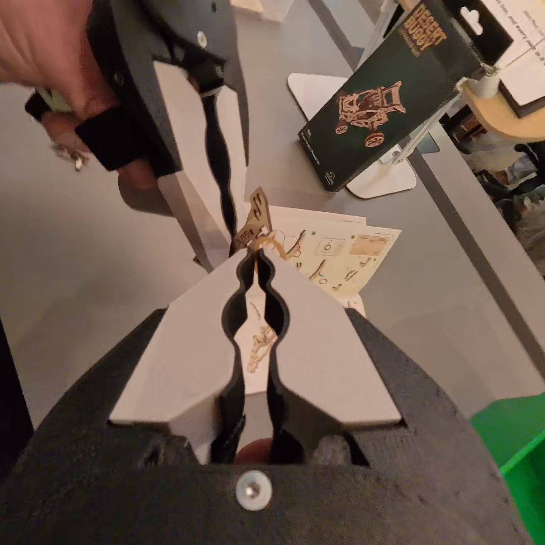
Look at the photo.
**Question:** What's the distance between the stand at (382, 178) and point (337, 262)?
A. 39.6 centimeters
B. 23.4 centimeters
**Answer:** B. 23.4 centimeters

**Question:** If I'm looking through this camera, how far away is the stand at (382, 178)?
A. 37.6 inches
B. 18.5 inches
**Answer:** B. 18.5 inches

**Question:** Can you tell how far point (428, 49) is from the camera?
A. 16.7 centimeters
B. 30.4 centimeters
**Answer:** B. 30.4 centimeters

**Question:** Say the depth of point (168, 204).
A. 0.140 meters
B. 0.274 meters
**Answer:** A. 0.140 meters

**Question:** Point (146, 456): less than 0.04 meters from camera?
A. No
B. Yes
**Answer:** A. No

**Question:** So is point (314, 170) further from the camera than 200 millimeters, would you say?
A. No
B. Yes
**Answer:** B. Yes

